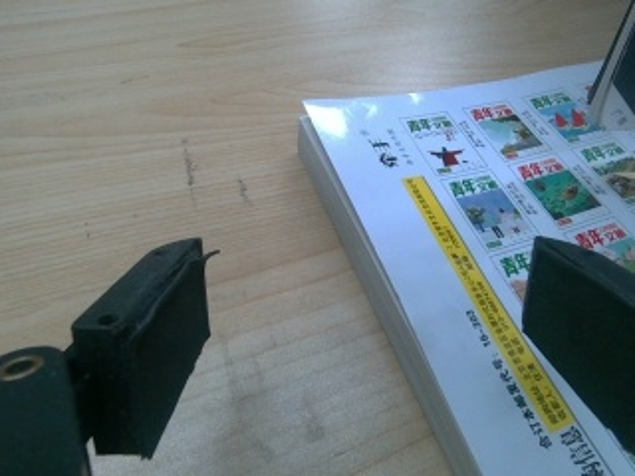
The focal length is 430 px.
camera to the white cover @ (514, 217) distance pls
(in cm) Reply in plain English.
The camera is separated from the white cover @ (514, 217) by 16.0cm.

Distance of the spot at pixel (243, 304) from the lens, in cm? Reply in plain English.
The spot at pixel (243, 304) sits 15.5cm from the camera.

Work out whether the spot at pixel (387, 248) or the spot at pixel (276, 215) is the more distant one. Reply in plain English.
Of the spot at pixel (387, 248) and the spot at pixel (276, 215), the camera is farther from the spot at pixel (276, 215).

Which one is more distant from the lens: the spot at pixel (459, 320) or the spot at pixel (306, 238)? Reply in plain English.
Between the spot at pixel (459, 320) and the spot at pixel (306, 238), the object deeper in the scene is the spot at pixel (306, 238).

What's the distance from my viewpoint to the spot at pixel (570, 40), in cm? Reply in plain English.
In this image, the depth of the spot at pixel (570, 40) is roughly 26.8cm.

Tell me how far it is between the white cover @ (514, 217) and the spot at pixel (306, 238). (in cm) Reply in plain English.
Between the white cover @ (514, 217) and the spot at pixel (306, 238), the distance is 8.0cm.

